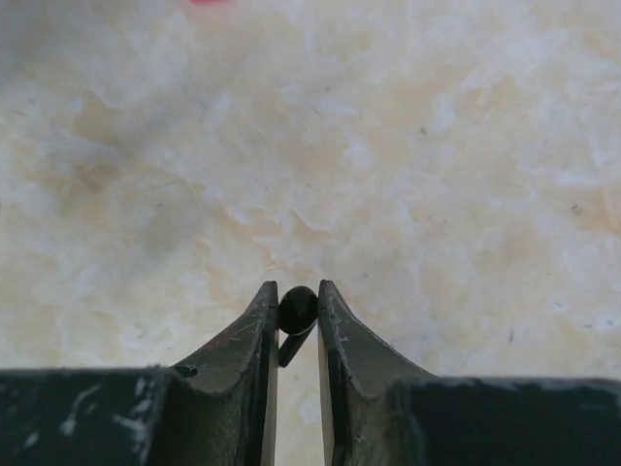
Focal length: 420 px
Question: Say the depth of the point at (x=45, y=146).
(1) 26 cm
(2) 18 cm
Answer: (1) 26 cm

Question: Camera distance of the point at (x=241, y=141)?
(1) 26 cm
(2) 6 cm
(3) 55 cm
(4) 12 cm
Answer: (1) 26 cm

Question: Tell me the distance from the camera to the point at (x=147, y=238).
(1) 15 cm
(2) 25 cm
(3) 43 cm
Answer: (2) 25 cm

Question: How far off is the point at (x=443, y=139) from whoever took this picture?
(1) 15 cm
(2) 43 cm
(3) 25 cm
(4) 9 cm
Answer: (3) 25 cm

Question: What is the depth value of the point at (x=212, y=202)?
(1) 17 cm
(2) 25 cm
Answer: (2) 25 cm

